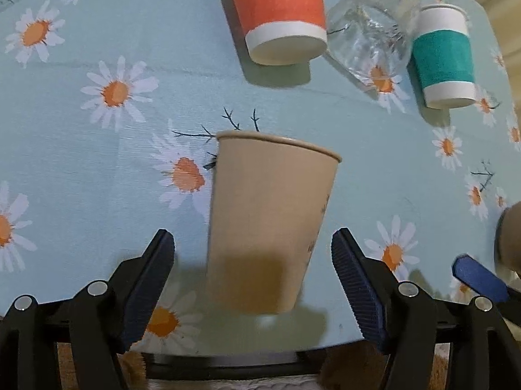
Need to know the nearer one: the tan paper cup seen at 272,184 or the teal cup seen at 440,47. The tan paper cup, it seems.
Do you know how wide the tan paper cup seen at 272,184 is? It measures about 2.2 inches.
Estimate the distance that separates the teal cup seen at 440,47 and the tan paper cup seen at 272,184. It comes to 8.3 inches.
